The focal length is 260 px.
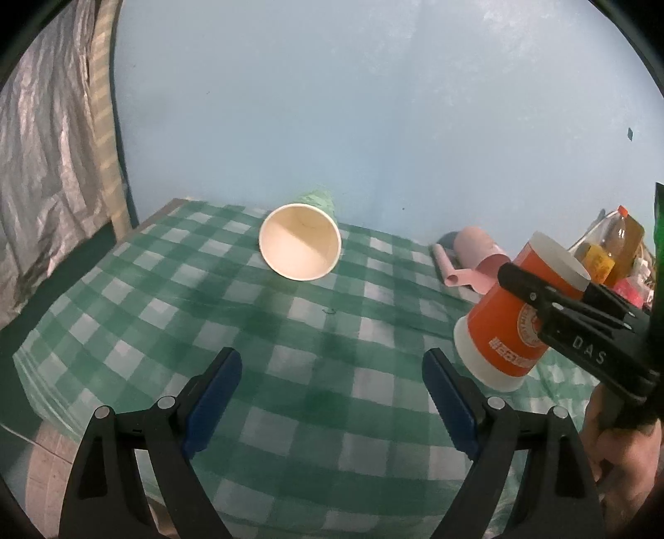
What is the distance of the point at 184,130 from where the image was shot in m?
0.326

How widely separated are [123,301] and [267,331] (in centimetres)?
16.2

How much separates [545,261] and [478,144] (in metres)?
0.297

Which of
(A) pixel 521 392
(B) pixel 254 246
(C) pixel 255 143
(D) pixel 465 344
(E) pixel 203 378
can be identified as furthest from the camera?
(C) pixel 255 143

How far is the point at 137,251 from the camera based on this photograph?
0.263m

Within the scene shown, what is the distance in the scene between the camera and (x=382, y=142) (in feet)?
1.100

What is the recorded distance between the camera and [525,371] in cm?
14.5

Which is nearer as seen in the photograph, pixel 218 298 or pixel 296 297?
pixel 218 298

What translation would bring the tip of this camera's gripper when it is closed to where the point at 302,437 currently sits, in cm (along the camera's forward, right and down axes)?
(2.3, -1.9, 7.6)

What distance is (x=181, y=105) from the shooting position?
0.297 meters

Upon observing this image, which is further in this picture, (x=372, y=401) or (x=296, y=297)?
(x=296, y=297)

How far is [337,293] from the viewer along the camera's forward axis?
10.92 inches

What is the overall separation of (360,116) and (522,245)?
0.401 meters

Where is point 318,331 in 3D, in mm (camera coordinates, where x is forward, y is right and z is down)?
(233, -11, 48)

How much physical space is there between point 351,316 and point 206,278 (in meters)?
0.161

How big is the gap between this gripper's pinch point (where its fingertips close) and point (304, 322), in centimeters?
10.9

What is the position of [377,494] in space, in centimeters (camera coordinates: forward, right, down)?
(12.5, 3.2, 14.5)

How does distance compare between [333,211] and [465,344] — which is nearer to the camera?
[465,344]

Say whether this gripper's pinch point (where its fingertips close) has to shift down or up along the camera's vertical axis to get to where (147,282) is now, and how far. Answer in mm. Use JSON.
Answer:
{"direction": "up", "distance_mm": 31}

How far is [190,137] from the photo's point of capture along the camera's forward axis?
335mm

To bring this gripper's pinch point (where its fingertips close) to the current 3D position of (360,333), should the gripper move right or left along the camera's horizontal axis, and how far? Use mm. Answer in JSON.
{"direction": "right", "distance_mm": 29}

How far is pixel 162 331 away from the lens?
191mm

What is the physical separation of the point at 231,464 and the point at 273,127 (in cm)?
40.7

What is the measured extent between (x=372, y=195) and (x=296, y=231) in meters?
0.166

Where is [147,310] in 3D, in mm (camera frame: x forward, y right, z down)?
(203, -179, 31)

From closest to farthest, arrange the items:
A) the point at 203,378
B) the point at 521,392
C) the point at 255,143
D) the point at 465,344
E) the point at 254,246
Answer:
the point at 203,378, the point at 465,344, the point at 521,392, the point at 254,246, the point at 255,143

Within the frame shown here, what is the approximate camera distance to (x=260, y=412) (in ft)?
0.531
